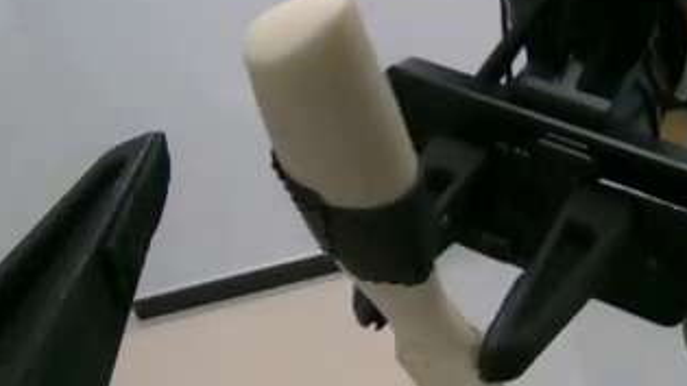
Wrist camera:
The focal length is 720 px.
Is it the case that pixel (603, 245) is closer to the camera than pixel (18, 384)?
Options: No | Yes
No
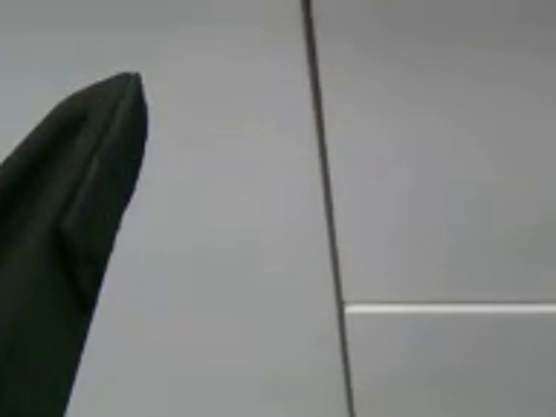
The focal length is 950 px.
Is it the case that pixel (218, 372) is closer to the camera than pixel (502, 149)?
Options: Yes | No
No
